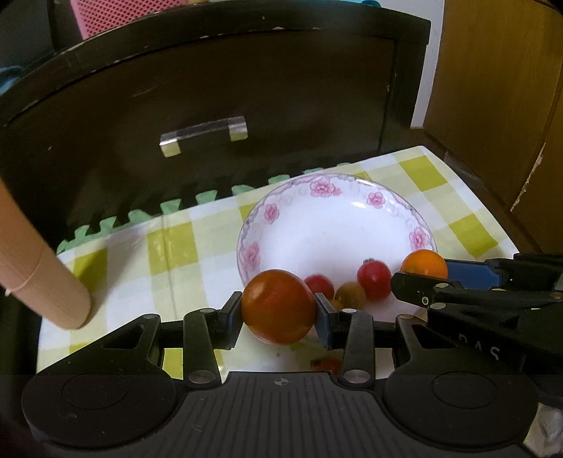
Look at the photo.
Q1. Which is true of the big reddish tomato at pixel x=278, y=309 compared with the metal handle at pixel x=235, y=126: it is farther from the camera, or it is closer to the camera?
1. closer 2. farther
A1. 1.

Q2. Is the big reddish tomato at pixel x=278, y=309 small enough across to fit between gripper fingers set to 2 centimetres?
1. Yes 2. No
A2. 2.

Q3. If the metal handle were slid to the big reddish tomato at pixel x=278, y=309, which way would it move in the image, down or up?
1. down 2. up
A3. 1.

